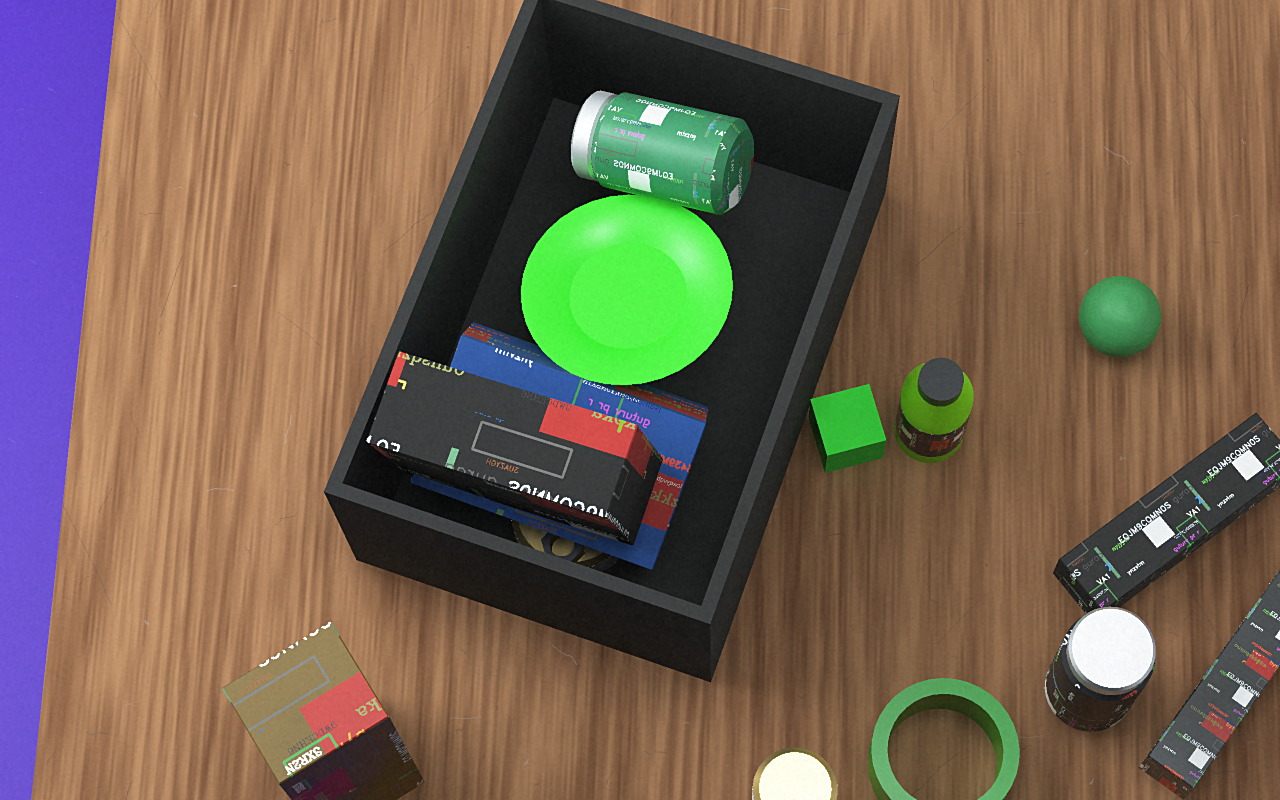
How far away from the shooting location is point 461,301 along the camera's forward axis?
6.453 feet

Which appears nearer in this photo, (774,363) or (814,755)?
(814,755)

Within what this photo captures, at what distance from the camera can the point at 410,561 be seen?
189.3cm

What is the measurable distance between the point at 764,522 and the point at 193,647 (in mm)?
401

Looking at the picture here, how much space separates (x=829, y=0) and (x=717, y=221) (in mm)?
194

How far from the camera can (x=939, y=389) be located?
186.0 centimetres

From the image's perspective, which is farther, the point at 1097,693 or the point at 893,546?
the point at 893,546

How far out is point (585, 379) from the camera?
1.834 meters

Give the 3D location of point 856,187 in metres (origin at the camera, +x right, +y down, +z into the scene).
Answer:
(0.142, -0.139, 1.844)

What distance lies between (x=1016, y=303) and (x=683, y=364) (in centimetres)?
29.2

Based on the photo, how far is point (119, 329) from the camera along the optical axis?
79.05 inches

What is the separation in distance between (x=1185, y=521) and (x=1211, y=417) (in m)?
0.099

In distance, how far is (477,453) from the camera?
1749 mm

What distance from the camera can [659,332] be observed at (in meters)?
1.856

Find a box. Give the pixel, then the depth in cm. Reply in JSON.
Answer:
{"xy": [1173, 518], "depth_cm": 190.3}

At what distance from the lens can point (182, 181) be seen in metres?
2.042

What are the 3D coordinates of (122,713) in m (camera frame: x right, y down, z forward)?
(-0.353, 0.214, 1.921)
